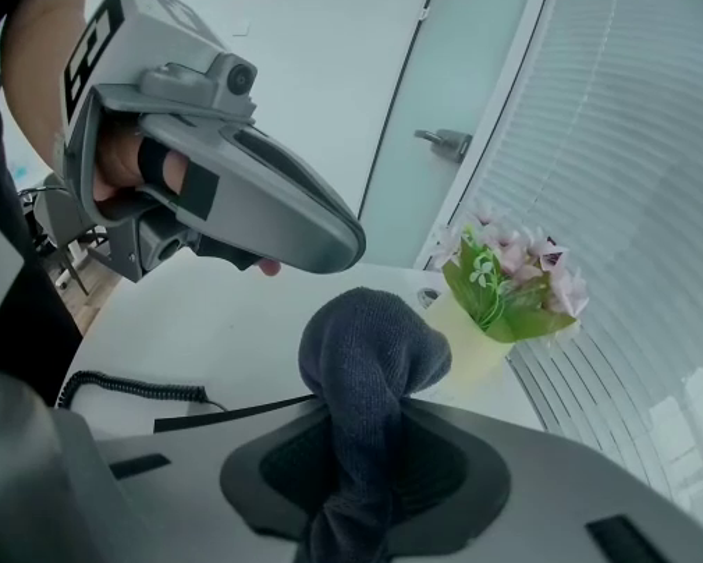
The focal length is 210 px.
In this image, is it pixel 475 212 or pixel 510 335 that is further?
pixel 475 212

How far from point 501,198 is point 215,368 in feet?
1.762

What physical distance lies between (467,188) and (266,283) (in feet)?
1.546

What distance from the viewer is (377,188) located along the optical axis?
1.124 m

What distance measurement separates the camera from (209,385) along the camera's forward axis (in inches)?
6.89

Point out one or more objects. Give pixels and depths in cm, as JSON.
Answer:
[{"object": "dark cloth", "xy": [370, 347], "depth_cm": 8.8}]

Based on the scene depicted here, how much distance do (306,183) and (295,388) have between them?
18.8 cm

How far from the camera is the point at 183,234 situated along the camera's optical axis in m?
0.113

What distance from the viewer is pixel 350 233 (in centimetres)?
8.7

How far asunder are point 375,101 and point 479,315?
1.316 m

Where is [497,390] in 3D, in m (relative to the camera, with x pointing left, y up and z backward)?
(-0.207, -0.155, -0.238)

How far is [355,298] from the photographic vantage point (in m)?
0.096

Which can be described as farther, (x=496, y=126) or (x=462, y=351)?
(x=496, y=126)

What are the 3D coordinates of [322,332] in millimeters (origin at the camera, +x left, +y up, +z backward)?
(14, -24, -97)

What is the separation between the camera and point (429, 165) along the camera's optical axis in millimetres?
612

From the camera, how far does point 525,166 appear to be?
0.958 feet

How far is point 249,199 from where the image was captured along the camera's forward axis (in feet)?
0.228
